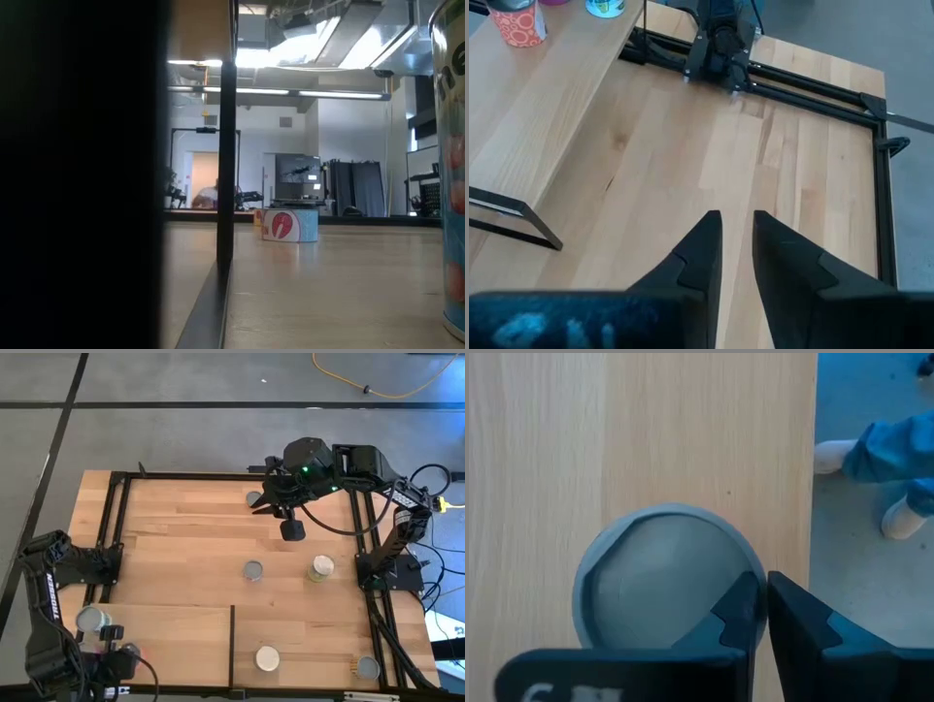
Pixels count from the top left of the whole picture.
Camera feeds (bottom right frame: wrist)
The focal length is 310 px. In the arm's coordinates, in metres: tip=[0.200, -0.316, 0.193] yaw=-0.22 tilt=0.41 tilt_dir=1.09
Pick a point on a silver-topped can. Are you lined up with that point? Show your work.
Silver-topped can: at (730, 563)
Going straight down, the gripper lands at: (736, 572)
Gap right in the picture ≈ -0.009 m
Gap up in the picture ≈ 0.007 m
Picture right, in the arm's axes = (cos(yaw), sin(yaw)) = (cos(-0.22), sin(-0.22)) = (0.976, -0.218)
Picture up, in the arm's axes = (-sin(yaw), cos(yaw)) = (0.218, 0.976)
Move = gap right × picture right + gap up × picture up = -0.009 × (0.976, -0.218) + 0.007 × (0.218, 0.976) = (-0.007, 0.009) m
Target = tip + move = (0.200, -0.316) + (-0.007, 0.009) = (0.193, -0.307) m
Length of the move = √((-0.007)² + 0.009²) = 0.011 m
Lined up (within 0.02 m)? 0.011 < 0.02, so yes
